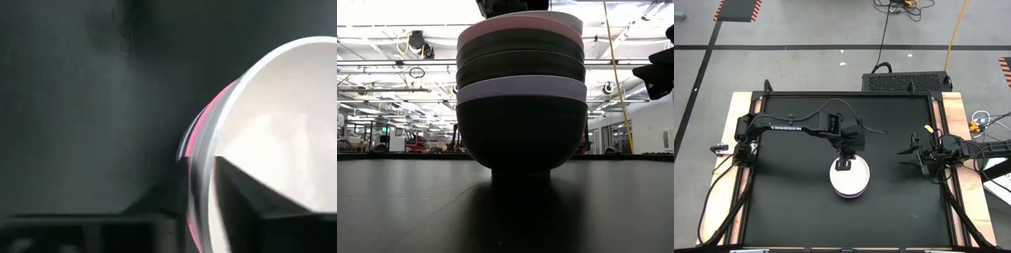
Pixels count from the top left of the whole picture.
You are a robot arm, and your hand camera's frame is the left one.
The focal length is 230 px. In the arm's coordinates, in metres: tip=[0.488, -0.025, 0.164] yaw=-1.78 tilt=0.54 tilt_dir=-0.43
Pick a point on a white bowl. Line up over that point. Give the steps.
White bowl: at (306, 119)
Going straight down, the gripper lands at: (202, 168)
Error right in the picture ≈ 0.088 m
Error up in the picture ≈ 0.035 m
Picture right, in the arm's axes = (cos(yaw), sin(yaw)) = (cos(-1.78), sin(-1.78)) = (-0.208, -0.978)
Picture up, in the arm's axes = (-sin(yaw), cos(yaw)) = (0.978, -0.208)
Move = error right × picture right + error up × picture up = 0.088 × (-0.208, -0.978) + 0.035 × (0.978, -0.208) = (0.016, -0.093) m
Goal = tip + move = (0.488, -0.025) + (0.016, -0.093) = (0.504, -0.118) m
Length of the move = √(0.016² + (-0.093)²) = 0.094 m
Lined up before moving (within 0.02 m)? 0.094 ≥ 0.02, so no
